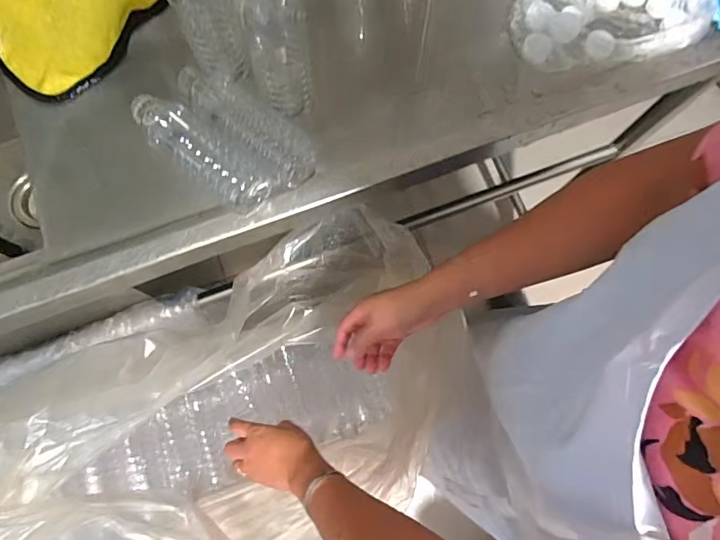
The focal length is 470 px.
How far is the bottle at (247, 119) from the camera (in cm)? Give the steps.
Edge pixels: (185, 67), (313, 175)
Physical size ≈ 17.9 cm
Size in the image = √((313 - 185)² + (175 - 67)²) = 167 px
Depth = focal length · physical size / size in the image = 470 · 17.9 / 167 = 50.4 cm
